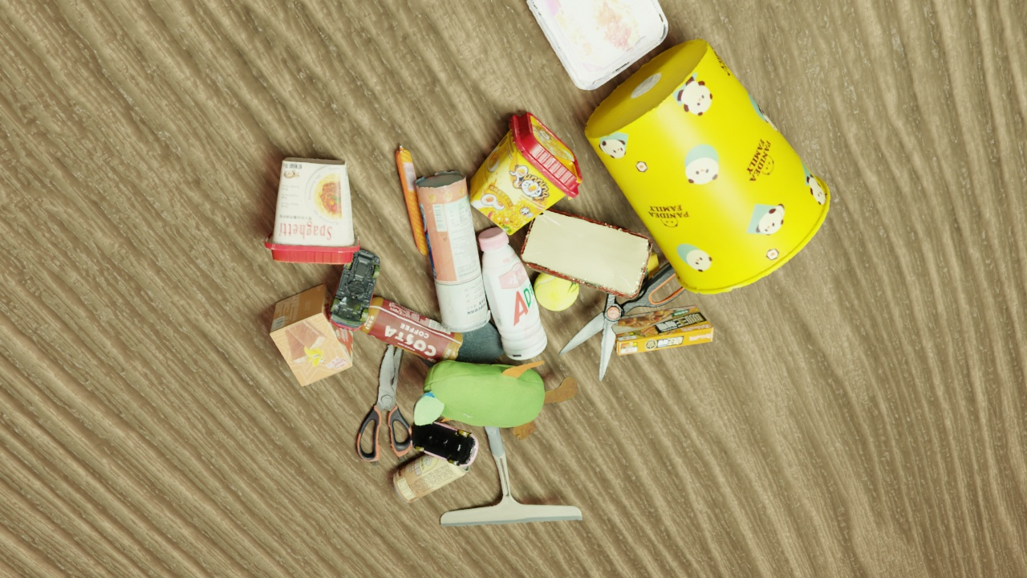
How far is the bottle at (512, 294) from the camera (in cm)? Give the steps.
Edge pixels: (488, 227), (531, 358)
True span parallel to the image plane: about 20.0 cm
Span in the image = sqrt((531 - 488)^2 + (358 - 227)^2) = 138 px
Focal length: about 740 px
Distance = focal length * true span / span in the image = 740 * 20.0 / 138 = 107.2 cm
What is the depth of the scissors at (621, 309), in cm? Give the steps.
Edge pixels: (656, 254), (564, 354)
True span parallel to the image plane: about 20.0 cm
Span in the image = sqrt((656 - 564)^2 + (354 - 254)^2) = 136 px
Distance = focal length * true span / span in the image = 740 * 20.0 / 136 = 108.8 cm
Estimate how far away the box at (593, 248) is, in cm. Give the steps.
Edge pixels: (527, 232), (647, 270)
True span parallel to the image plane: about 17.2 cm
Span in the image = sqrt((647 - 527)^2 + (270 - 232)^2) = 126 px
Distance = focal length * true span / span in the image = 740 * 17.2 / 126 = 101.0 cm
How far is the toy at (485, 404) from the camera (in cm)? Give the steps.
Edge pixels: (421, 395), (573, 396)
True span parallel to the image plane: about 22.3 cm
Span in the image = sqrt((573 - 421)^2 + (396 - 395)^2) = 152 px
Distance = focal length * true span / span in the image = 740 * 22.3 / 152 = 108.6 cm
